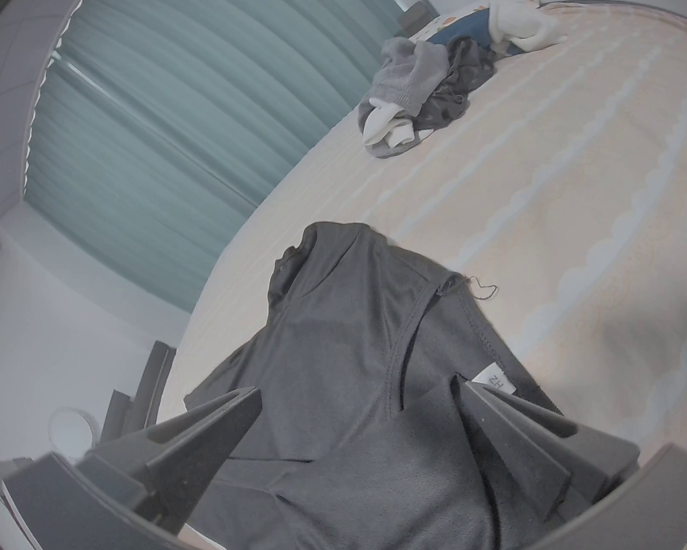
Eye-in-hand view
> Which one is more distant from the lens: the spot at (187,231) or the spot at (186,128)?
The spot at (187,231) is more distant.
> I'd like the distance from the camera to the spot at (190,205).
That's 1.482 m.
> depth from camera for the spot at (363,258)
It's 0.227 m away.
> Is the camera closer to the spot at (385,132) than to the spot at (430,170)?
no
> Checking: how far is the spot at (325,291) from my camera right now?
Looks like 0.254 m.
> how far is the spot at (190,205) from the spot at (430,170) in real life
They're about 1.829 m apart.
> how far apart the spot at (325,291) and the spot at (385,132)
Around 0.261 m.
